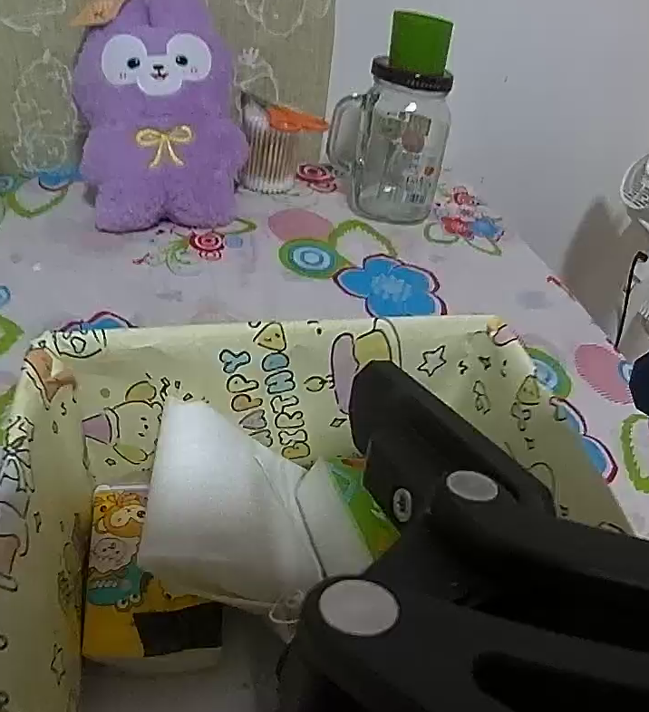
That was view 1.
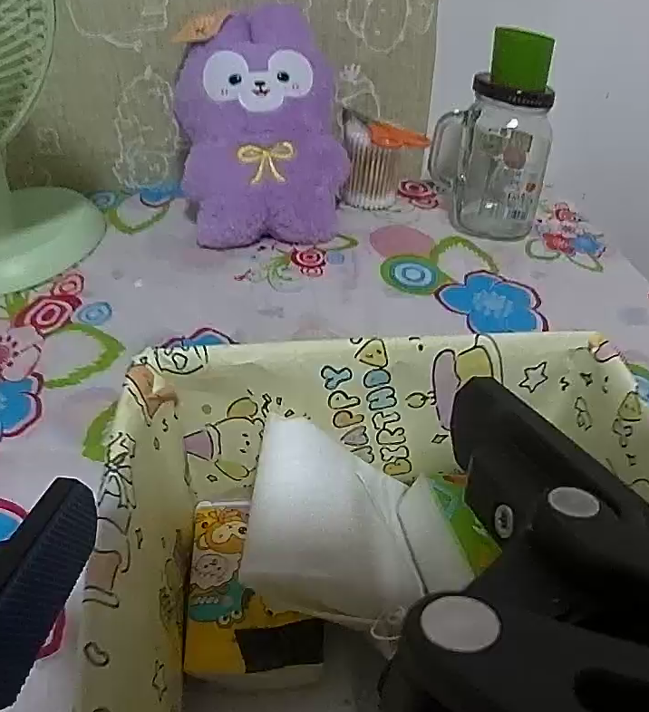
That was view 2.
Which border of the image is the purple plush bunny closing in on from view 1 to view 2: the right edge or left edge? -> Right edge.
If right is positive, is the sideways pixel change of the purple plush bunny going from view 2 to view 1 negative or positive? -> Negative.
